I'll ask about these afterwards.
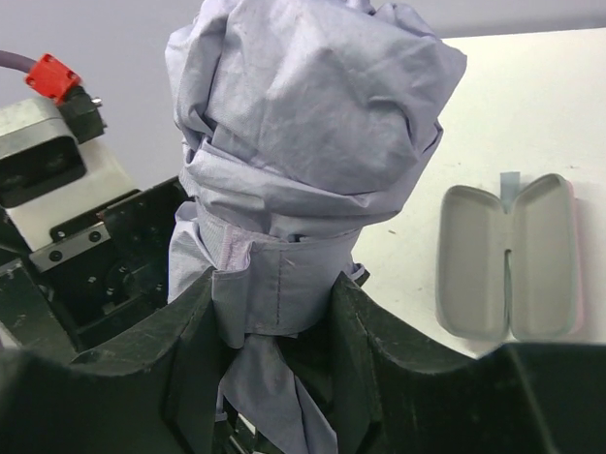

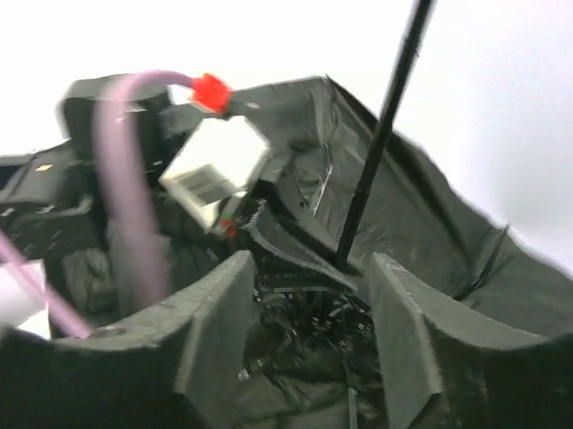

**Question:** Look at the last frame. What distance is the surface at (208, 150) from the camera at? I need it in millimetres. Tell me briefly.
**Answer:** Roughly 213 mm.

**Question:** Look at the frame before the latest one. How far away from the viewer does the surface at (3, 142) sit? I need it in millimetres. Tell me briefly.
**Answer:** It's 167 mm away.

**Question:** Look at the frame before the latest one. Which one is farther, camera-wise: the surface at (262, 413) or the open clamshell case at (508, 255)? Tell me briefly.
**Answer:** the open clamshell case at (508, 255)

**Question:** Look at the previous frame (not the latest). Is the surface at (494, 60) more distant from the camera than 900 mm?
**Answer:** nope

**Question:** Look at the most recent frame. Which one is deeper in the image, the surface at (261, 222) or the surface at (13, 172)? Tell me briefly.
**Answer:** I'd go with the surface at (13, 172).

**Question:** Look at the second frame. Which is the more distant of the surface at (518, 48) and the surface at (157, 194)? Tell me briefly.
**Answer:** The more distant is the surface at (518, 48).

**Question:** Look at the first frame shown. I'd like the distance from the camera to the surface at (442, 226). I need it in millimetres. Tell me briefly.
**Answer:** Close to 489 mm.

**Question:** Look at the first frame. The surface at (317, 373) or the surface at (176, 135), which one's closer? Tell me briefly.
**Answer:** The surface at (317, 373) is closer.

